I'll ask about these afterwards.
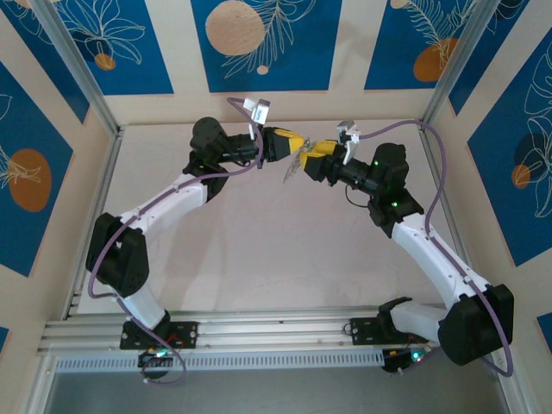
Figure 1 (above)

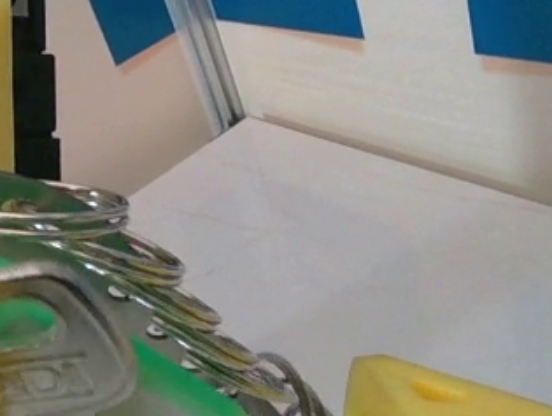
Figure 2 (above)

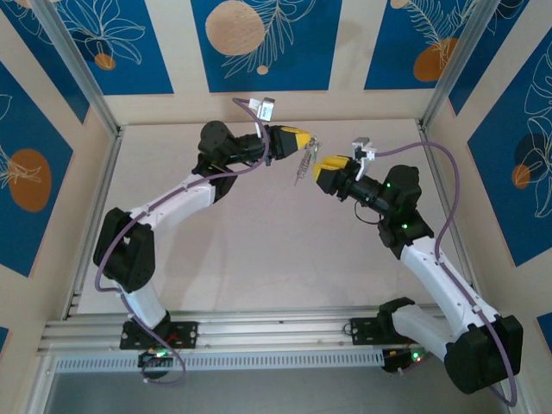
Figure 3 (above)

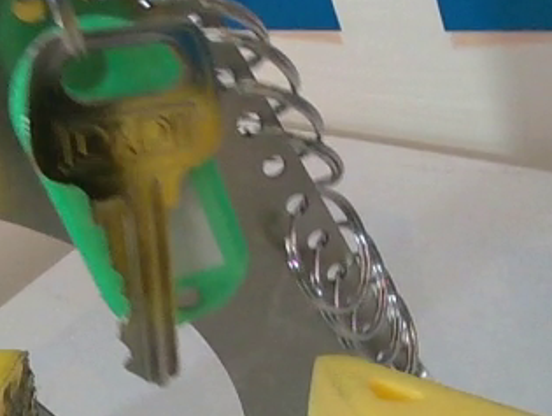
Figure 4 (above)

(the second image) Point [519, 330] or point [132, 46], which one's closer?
Point [519, 330].
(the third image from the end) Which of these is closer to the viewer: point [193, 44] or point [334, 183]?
Point [334, 183].
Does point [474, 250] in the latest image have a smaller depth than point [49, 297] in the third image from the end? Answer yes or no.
No.
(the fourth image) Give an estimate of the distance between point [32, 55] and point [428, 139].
692 millimetres.
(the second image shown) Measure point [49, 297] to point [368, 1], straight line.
650 millimetres.
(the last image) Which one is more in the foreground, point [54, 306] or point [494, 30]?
Point [494, 30].
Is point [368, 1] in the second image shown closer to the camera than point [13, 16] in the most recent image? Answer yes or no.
No.
